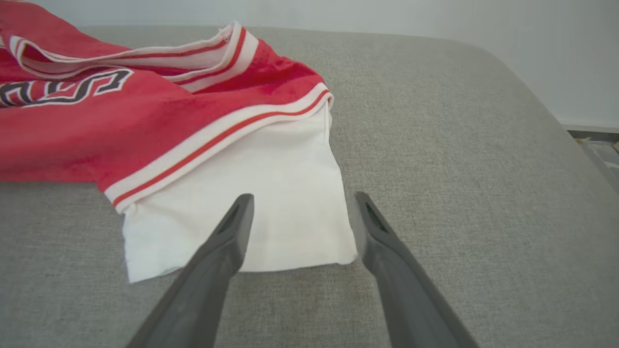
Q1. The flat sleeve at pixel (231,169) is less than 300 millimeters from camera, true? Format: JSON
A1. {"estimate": true}

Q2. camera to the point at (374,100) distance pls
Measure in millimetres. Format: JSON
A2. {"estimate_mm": 239}

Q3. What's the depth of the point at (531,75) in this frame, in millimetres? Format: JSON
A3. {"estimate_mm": 589}

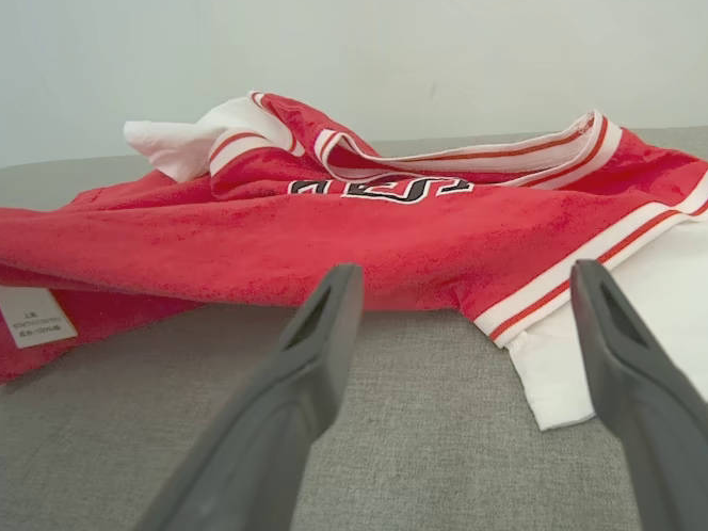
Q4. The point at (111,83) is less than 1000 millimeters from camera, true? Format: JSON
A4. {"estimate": true}

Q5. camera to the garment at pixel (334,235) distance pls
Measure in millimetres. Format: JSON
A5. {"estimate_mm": 257}

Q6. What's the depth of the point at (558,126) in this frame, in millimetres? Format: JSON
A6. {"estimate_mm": 609}

